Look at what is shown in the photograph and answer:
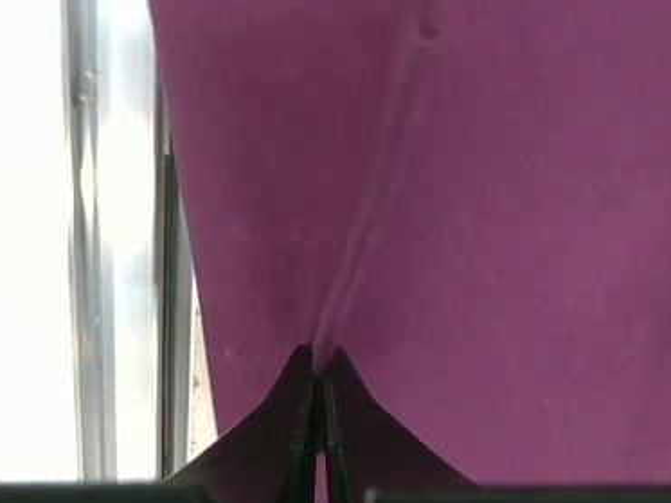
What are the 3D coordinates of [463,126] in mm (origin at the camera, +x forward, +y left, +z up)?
(163, -30, 29)

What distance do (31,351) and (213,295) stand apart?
44mm

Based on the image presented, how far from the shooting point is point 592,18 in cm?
16.1

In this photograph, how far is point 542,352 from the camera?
0.19 m

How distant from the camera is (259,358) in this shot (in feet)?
0.54

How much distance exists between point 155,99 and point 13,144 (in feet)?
0.10

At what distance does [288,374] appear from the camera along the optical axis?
12.6 centimetres

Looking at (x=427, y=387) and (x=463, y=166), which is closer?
(x=463, y=166)

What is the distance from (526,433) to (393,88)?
106 mm

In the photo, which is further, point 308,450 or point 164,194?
point 164,194

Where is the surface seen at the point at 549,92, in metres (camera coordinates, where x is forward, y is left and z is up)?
(0.164, -0.050, 0.037)

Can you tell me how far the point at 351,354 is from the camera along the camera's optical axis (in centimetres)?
17.8

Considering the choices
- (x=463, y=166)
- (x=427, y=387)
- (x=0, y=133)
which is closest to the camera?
(x=0, y=133)

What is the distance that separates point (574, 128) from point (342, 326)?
0.243 feet

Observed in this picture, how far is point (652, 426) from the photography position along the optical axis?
0.21m

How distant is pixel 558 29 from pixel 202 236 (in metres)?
0.09

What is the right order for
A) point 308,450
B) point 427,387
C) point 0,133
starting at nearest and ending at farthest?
1. point 308,450
2. point 0,133
3. point 427,387

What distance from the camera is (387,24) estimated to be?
0.500 feet

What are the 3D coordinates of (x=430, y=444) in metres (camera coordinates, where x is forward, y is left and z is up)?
(0.192, -0.026, -0.054)

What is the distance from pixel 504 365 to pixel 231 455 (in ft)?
0.38

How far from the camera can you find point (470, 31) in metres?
0.16

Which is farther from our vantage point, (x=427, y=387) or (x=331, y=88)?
(x=427, y=387)

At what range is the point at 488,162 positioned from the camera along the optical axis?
0.17m
